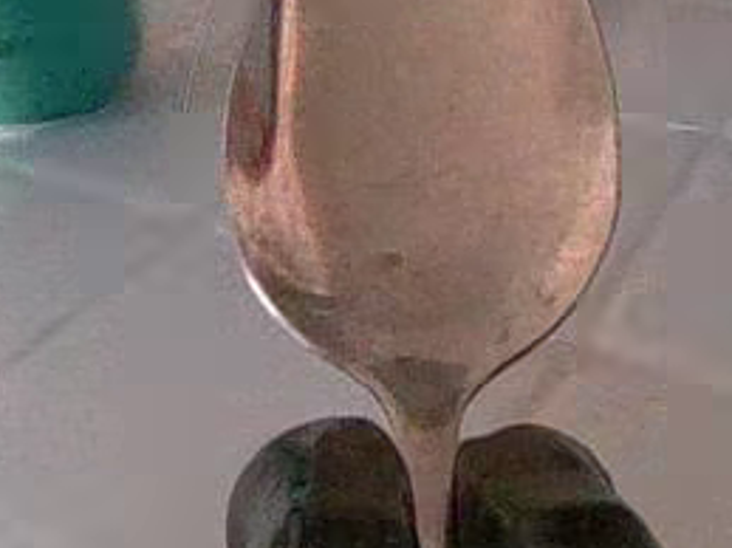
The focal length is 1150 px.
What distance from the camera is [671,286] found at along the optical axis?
230mm

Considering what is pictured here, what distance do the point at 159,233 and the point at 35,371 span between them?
0.060 m

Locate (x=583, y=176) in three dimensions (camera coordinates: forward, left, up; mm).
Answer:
(120, -22, 10)

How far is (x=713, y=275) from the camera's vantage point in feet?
0.762

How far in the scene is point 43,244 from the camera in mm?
274

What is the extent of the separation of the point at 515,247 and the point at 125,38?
256mm

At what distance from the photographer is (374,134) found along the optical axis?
119mm

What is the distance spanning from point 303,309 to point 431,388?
1.5cm

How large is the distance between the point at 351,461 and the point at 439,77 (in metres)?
0.047

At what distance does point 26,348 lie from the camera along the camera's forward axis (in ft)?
0.754

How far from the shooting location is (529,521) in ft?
0.246

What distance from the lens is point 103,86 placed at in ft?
1.129

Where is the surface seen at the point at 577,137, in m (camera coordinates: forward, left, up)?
(0.121, -0.021, 0.014)

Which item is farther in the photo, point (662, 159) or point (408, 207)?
point (662, 159)

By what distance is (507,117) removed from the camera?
120 mm

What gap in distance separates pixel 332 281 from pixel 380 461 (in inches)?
1.17

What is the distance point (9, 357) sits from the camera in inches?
8.98

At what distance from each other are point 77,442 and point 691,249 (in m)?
0.130

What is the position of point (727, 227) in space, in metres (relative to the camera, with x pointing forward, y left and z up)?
(0.250, -0.076, 0.009)
